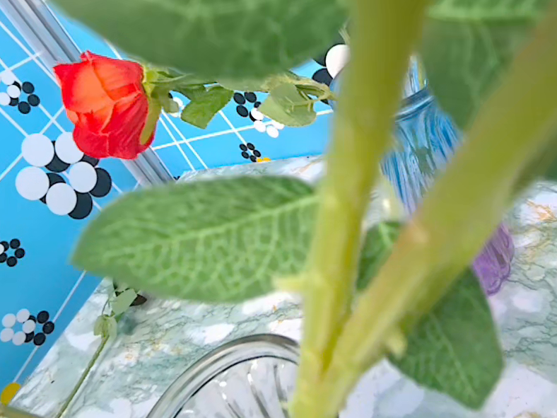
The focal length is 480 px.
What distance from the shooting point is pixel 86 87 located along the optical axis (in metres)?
0.326

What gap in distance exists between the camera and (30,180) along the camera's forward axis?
769 mm

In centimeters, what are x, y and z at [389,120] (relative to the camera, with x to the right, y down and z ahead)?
(1.6, -1.2, 6.5)

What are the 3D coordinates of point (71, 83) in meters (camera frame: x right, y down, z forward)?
(-0.132, -0.078, 0.325)

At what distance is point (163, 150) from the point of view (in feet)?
2.846

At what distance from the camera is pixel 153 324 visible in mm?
619

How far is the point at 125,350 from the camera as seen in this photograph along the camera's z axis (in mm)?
608

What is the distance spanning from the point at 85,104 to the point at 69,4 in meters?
0.281

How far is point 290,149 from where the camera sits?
74.3 centimetres

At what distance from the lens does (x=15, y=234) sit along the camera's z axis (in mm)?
752

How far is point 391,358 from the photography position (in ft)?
0.322
